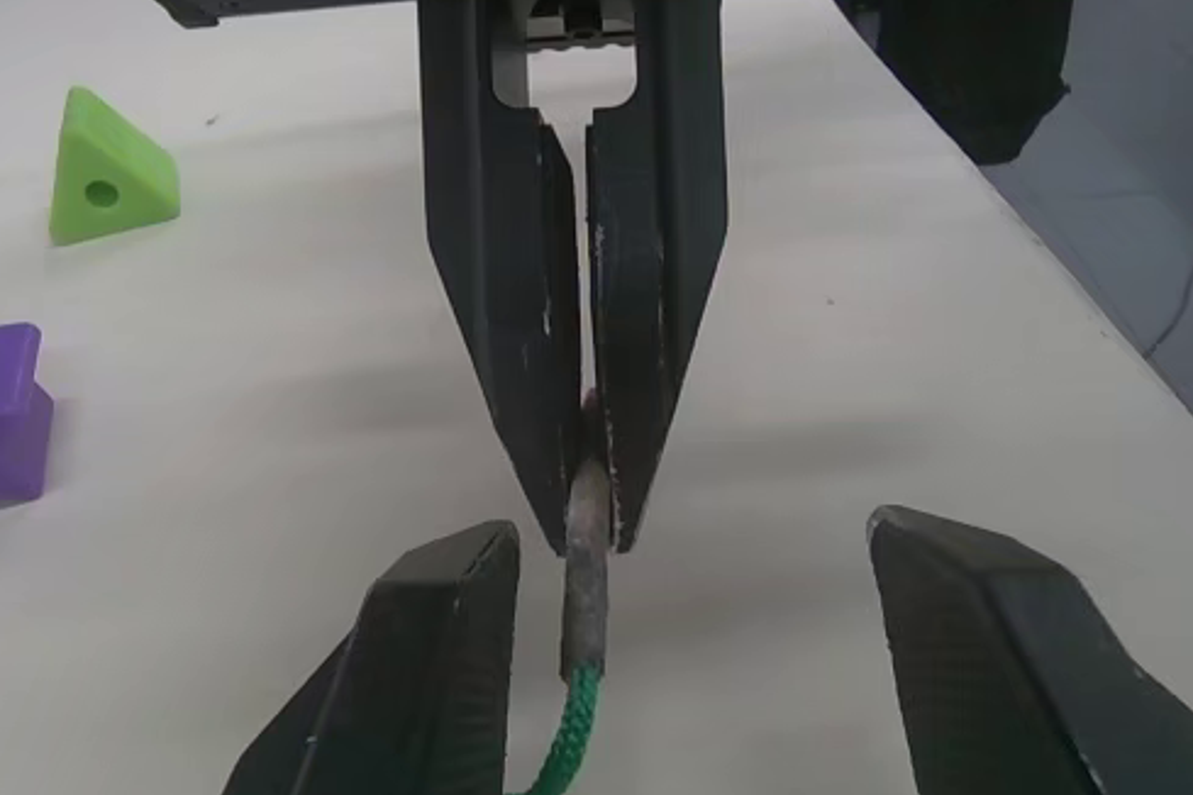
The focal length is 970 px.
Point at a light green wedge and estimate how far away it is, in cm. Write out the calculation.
Pixel: (106, 167)
Edges: (57, 165), (174, 165)
Apparent size = 174 - 57 = 117 px
Physical size ≈ 3.0 cm
Distance from the camera = focal length · physical size / apparent size = 970 · 3.0 / 117 = 24.9 cm
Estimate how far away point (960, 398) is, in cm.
18.1
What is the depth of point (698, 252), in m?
0.11
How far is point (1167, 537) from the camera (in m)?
0.15
